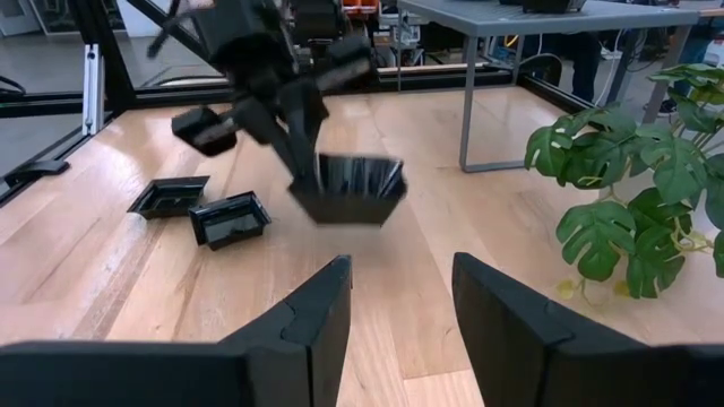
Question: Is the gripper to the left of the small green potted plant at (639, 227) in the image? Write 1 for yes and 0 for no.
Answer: 1

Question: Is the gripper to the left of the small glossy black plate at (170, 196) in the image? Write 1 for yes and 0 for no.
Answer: 0

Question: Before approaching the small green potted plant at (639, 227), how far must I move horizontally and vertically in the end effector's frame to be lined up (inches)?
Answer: 6.7 to the right and 1.6 down

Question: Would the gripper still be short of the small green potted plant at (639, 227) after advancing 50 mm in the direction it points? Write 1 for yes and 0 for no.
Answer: 1

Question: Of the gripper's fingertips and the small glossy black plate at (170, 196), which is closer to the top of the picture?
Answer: the small glossy black plate at (170, 196)

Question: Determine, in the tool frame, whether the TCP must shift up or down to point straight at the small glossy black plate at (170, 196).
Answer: down

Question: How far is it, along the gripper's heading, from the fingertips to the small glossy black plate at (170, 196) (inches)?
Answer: 10.0

